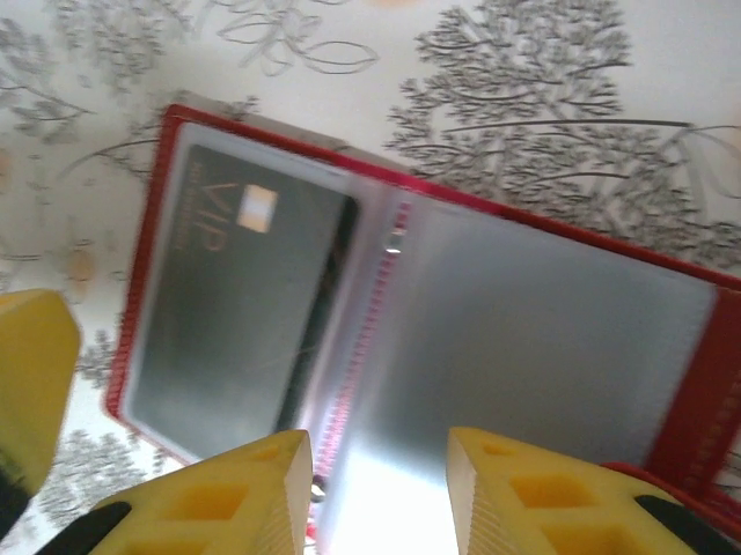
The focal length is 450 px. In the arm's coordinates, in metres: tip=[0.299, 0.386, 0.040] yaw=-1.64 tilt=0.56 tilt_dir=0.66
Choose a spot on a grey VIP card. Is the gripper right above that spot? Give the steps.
Grey VIP card: pixel (256, 249)
Where the gripper would land: (414, 413)
Gap right in the image: about -0.046 m
Gap up in the image: about 0.043 m
Image right, in the arm's axes = (cos(yaw), sin(yaw)) = (cos(-1.64), sin(-1.64)) = (-0.069, -0.998)
Image up, in the arm's axes = (-sin(yaw), cos(yaw)) = (0.998, -0.069)
Move = gap right * image right + gap up * image up = -0.046 * (-0.069, -0.998) + 0.043 * (0.998, -0.069) = (0.046, 0.043) m
New position = tip + move = (0.299, 0.386) + (0.046, 0.043) = (0.345, 0.429) m
Distance to move = sqrt(0.046^2 + 0.043^2) = 0.063 m
Lined up (within 0.02 m)? 0.063 >= 0.02, so no
